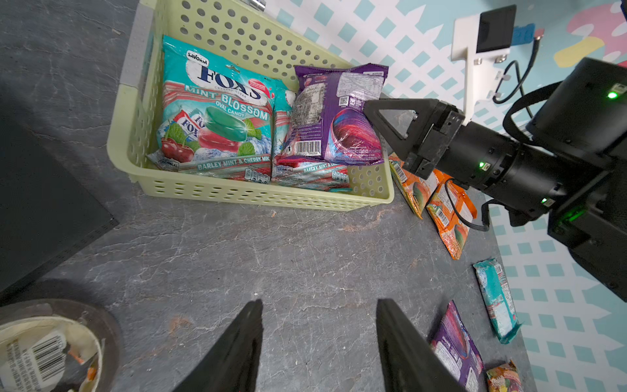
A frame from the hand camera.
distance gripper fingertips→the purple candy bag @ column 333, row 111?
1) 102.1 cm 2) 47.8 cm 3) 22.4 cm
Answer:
3)
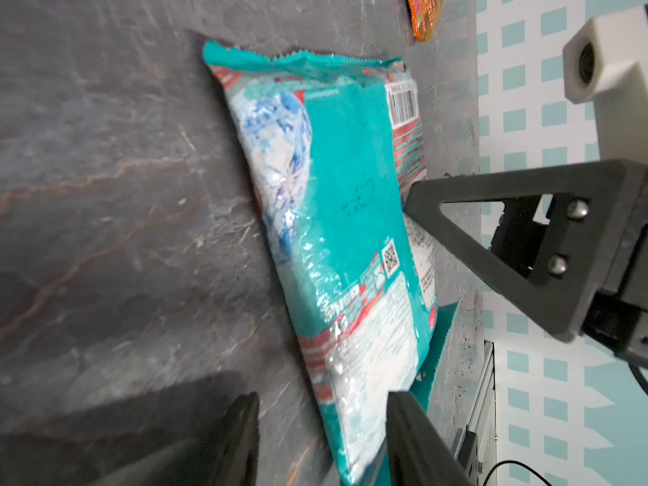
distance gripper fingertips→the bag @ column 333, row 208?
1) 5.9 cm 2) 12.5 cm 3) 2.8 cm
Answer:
1)
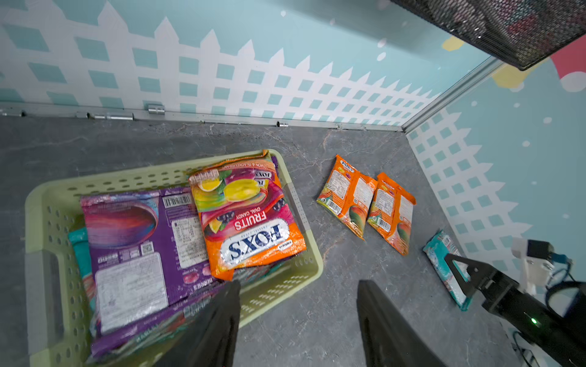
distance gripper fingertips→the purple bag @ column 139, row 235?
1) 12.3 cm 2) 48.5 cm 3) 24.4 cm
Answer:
3)
